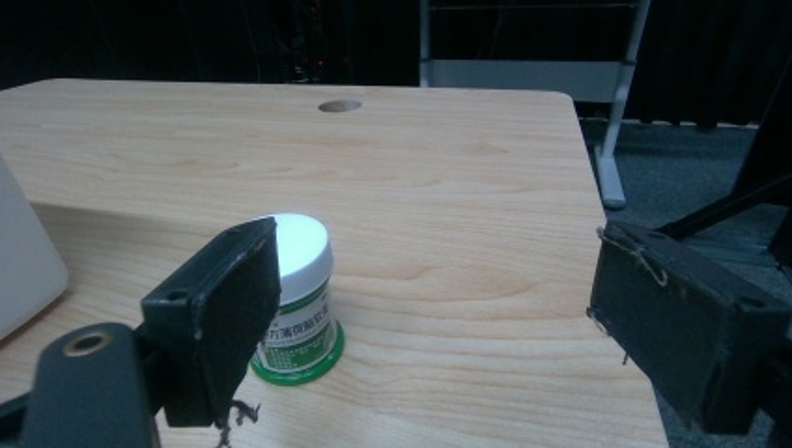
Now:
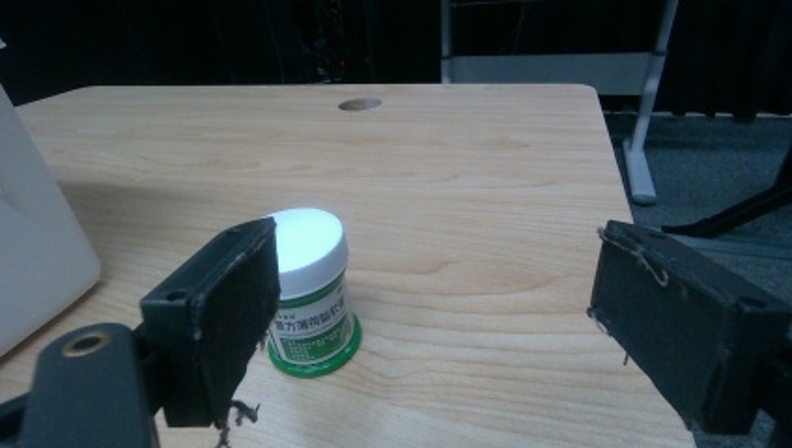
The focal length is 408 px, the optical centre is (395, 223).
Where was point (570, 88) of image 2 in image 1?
[547, 95]
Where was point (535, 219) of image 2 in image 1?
[515, 225]
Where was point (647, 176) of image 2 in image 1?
[617, 181]
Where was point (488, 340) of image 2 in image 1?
[471, 346]
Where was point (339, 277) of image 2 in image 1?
[324, 283]
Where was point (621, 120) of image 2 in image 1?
[592, 126]
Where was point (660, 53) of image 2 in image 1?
[630, 62]
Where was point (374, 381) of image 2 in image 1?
[358, 389]
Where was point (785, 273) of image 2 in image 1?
[742, 275]
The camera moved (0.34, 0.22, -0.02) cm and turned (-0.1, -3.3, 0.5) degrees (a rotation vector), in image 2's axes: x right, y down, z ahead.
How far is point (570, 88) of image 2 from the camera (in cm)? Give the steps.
Match in image 1: (547, 95)
Lens distortion: small
With the camera's turn undone = (547, 95) rotated by (0.1, 3.3, -0.5) degrees = (573, 90)
Shift in x = 573 - 570 = 3 px, too small to triangulate
Depth by eye ≈ 44.9 cm
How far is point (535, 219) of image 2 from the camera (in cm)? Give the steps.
Match in image 1: (515, 225)
Lens distortion: small
With the camera's turn undone = (515, 225) rotated by (0.1, 3.3, -0.5) degrees = (541, 223)
Shift in x = 541 - 535 = 6 px, too small to triangulate
Depth by eye ≈ 23.7 cm
